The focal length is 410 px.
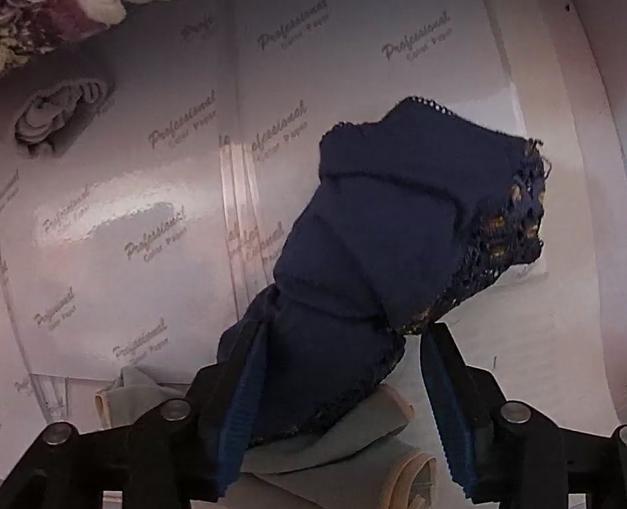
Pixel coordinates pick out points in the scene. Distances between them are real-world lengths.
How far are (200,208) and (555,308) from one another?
0.504ft

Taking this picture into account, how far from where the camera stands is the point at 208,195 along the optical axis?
0.162 m

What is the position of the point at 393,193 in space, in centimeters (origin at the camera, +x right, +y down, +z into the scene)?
(2.0, -1.5, 10.1)

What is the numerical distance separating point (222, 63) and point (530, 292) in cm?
16.0

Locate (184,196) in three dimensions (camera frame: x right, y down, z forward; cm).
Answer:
(-5.4, -2.4, 16.4)

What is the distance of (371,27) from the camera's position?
0.479 ft

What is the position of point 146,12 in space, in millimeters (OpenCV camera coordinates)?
(-83, -113, 158)

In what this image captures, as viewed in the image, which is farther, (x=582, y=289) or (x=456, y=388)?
(x=582, y=289)

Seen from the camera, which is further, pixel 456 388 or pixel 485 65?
pixel 485 65

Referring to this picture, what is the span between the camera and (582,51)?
0.444 feet

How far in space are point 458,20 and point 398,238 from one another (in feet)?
0.361

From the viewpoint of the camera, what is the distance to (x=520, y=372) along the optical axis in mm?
150

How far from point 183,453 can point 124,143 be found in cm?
14.1

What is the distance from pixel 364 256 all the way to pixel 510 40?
12.1 cm

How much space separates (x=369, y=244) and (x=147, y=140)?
0.383 ft

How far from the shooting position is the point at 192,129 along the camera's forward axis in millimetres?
161

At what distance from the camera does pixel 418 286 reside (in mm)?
97

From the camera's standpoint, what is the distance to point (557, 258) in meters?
0.147

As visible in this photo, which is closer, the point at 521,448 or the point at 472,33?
the point at 521,448

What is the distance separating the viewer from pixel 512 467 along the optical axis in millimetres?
63

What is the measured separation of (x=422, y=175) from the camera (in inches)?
3.82
